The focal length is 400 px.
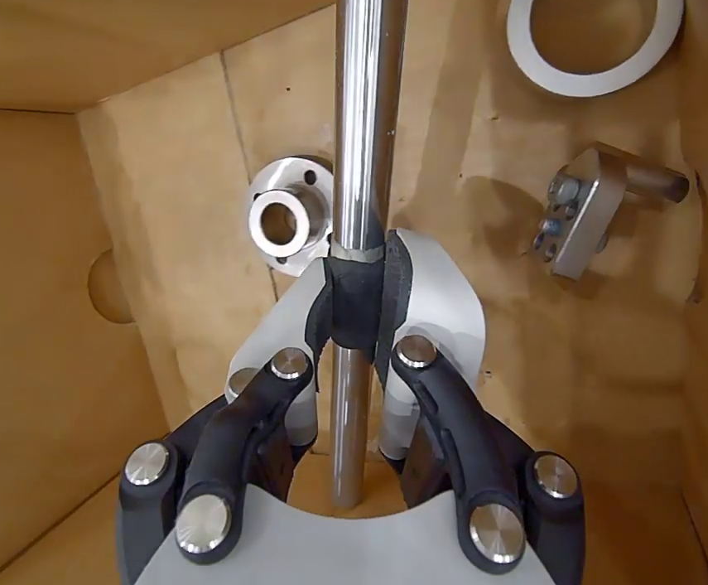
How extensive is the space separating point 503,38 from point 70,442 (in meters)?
0.291

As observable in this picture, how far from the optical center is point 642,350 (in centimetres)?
15.5

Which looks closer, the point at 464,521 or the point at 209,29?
the point at 464,521

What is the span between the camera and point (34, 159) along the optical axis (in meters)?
0.211

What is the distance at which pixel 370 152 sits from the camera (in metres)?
0.092

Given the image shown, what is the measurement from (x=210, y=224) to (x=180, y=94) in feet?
0.228

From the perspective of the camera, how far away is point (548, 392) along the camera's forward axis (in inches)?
6.89

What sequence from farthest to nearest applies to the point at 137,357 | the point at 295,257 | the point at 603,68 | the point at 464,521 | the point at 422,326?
the point at 137,357 → the point at 295,257 → the point at 603,68 → the point at 422,326 → the point at 464,521

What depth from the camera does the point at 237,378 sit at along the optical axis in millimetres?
85

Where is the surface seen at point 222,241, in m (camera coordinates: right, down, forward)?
(-0.074, -0.028, 0.215)

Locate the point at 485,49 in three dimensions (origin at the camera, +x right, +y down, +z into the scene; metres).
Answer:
(0.048, -0.091, 0.137)

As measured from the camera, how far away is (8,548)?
0.195 meters

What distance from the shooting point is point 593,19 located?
0.124m

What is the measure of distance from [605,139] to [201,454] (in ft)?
0.514

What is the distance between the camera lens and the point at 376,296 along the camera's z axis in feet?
0.371

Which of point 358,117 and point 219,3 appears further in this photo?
point 219,3

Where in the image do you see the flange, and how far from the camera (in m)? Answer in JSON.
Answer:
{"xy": [285, 215], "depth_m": 0.184}

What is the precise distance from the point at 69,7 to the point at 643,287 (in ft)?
0.745
